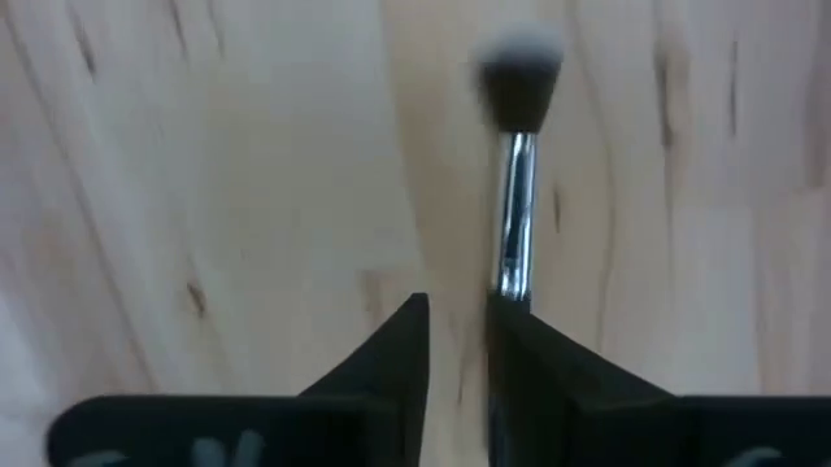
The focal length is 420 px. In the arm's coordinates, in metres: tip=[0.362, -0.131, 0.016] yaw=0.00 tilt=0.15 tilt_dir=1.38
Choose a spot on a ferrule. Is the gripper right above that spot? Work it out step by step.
Ferrule: pixel (516, 265)
Where the gripper would land: (448, 278)
Error right in the image ≈ 0.021 m
Error up in the image ≈ 0.005 m
Image right, in the arm's axes = (cos(yaw), sin(yaw)) = (cos(0.00), sin(0.00)) = (1.000, 0.000)
Image up, in the arm's axes = (-sin(yaw), cos(yaw)) = (0.000, 1.000)
Move = error right × image right + error up × image up = 0.021 × (1.000, 0.000) + 0.005 × (0.000, 1.000) = (0.021, 0.005) m
Target = tip + move = (0.362, -0.131) + (0.021, 0.005) = (0.383, -0.126) m
Length of the move = √(0.021² + 0.005²) = 0.022 m
Lined up (within 0.02 m)? 0.022 ≥ 0.02, so no
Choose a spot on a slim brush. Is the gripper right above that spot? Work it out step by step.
Slim brush: pixel (518, 183)
Where the gripper would land: (448, 278)
Error right in the image ≈ 0.020 m
Error up in the image ≈ 0.030 m
Image right, in the arm's axes = (cos(yaw), sin(yaw)) = (cos(0.00), sin(0.00)) = (1.000, 0.000)
Image up, in the arm's axes = (-sin(yaw), cos(yaw)) = (0.000, 1.000)
Move = error right × image right + error up × image up = 0.020 × (1.000, 0.000) + 0.030 × (0.000, 1.000) = (0.020, 0.030) m
Target = tip + move = (0.362, -0.131) + (0.020, 0.030) = (0.382, -0.101) m
Length of the move = √(0.020² + 0.030²) = 0.036 m
Lined up (within 0.02 m)? 0.036 ≥ 0.02, so no
